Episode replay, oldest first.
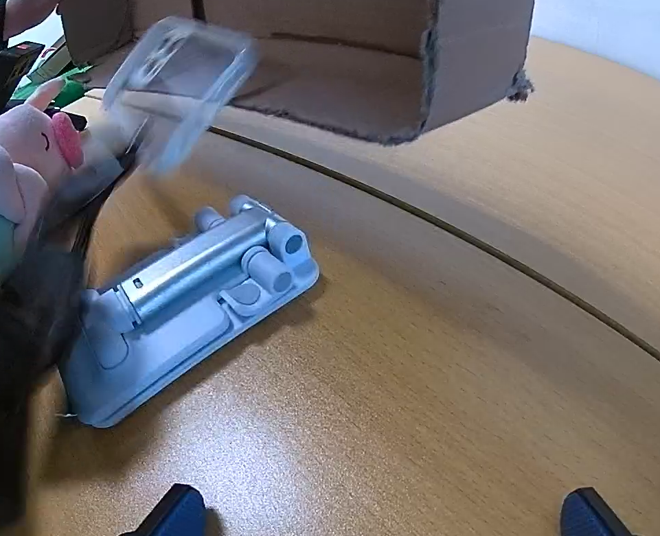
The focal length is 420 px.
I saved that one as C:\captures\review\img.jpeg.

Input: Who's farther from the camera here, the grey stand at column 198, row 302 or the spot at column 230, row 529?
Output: grey stand at column 198, row 302
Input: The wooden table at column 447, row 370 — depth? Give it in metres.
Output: 0.131
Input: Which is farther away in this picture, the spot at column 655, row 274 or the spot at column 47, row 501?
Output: spot at column 655, row 274
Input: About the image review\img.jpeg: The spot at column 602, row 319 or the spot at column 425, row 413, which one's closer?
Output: spot at column 425, row 413
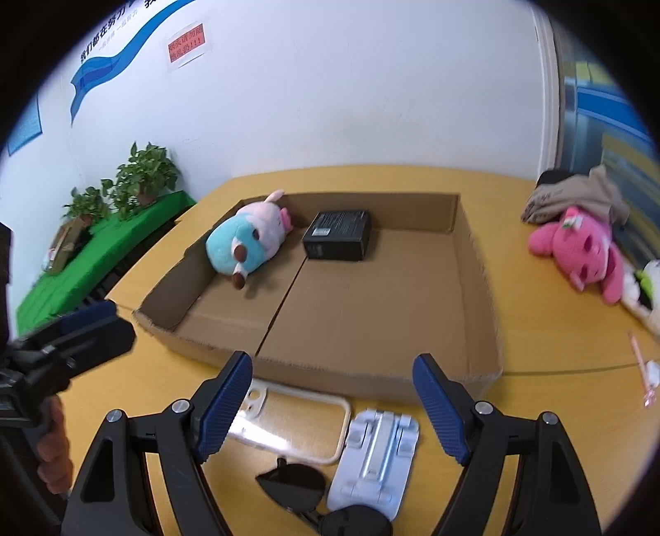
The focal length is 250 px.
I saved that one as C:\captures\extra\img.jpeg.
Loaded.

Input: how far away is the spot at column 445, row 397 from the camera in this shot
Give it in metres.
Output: 0.078
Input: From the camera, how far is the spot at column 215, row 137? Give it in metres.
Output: 0.882
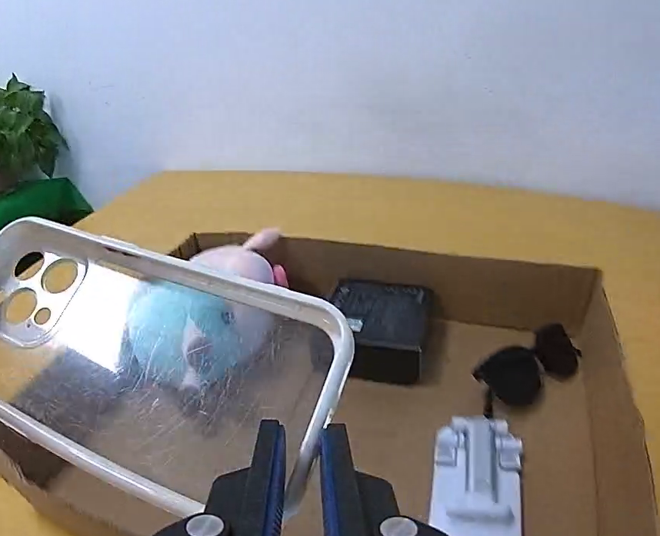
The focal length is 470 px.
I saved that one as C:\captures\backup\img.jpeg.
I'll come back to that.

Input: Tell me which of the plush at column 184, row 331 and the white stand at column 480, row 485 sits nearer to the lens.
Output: plush
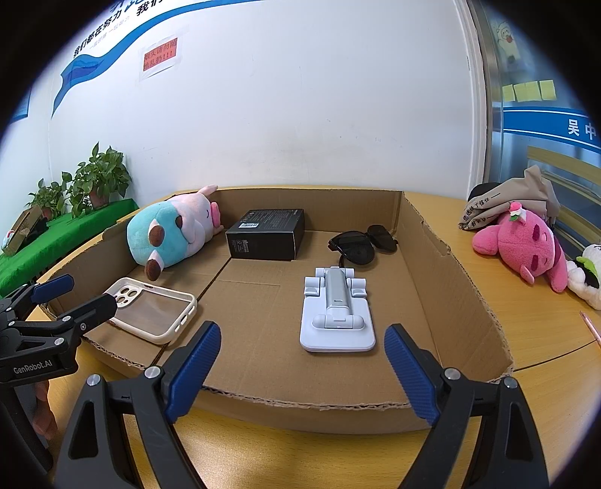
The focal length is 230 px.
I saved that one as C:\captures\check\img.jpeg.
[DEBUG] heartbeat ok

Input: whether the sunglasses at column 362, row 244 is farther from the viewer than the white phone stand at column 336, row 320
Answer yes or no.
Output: Yes
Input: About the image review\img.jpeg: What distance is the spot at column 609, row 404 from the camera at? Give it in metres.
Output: 0.113
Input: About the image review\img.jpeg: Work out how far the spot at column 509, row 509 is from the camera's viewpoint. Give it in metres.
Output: 0.093
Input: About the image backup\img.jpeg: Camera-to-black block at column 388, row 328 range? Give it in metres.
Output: 0.405
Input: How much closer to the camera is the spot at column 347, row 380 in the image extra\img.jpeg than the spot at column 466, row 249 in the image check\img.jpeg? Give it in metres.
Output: 0.162
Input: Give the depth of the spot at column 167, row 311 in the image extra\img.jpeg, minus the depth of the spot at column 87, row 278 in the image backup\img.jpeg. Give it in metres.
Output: 0.180
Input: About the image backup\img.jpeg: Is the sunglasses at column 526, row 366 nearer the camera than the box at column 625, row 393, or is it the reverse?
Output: box
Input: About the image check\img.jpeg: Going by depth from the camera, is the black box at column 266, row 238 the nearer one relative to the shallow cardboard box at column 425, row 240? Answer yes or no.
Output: No
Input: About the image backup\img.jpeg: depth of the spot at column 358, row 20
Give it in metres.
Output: 0.811
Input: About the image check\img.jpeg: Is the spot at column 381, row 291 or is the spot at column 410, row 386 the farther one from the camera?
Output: spot at column 381, row 291
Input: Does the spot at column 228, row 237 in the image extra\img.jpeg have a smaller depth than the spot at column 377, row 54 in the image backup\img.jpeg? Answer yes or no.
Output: Yes
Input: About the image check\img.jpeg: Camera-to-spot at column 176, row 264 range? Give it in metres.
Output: 0.313
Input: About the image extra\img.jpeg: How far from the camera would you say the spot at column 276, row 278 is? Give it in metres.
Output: 0.403
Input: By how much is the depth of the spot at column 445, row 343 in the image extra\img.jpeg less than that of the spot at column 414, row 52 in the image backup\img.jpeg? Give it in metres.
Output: 0.542
